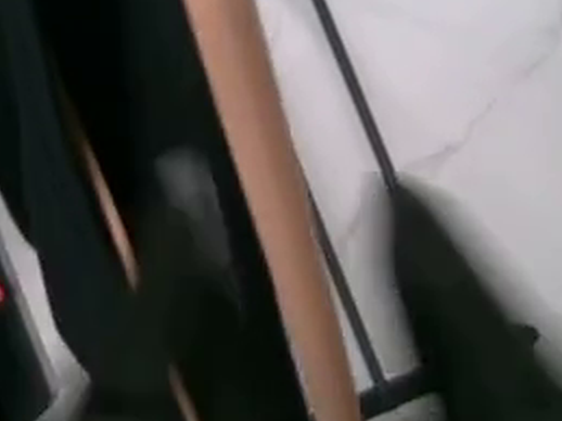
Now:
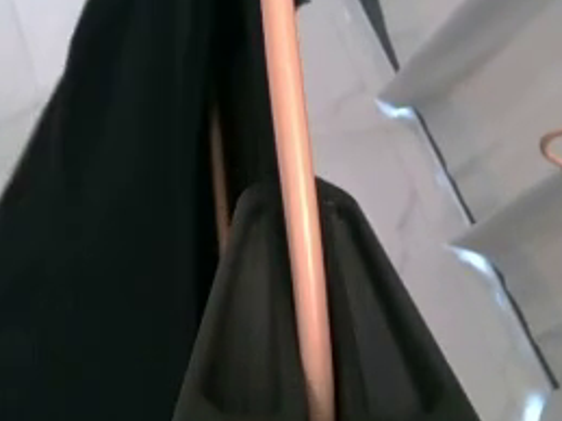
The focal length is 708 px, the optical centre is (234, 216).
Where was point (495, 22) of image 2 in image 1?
out of view
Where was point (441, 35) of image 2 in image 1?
out of view
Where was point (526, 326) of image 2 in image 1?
out of view
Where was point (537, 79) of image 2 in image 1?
out of view
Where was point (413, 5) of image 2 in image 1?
out of view
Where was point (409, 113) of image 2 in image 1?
out of view
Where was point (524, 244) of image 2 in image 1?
out of view
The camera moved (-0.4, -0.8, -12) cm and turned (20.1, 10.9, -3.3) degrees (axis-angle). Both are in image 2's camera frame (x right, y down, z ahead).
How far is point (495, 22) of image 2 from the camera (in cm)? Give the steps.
Same point in image 1: out of view, so can't triangulate
Depth by eye: about 149.8 cm
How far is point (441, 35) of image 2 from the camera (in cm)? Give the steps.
Same point in image 1: out of view, so can't triangulate
Depth by eye: about 155.1 cm
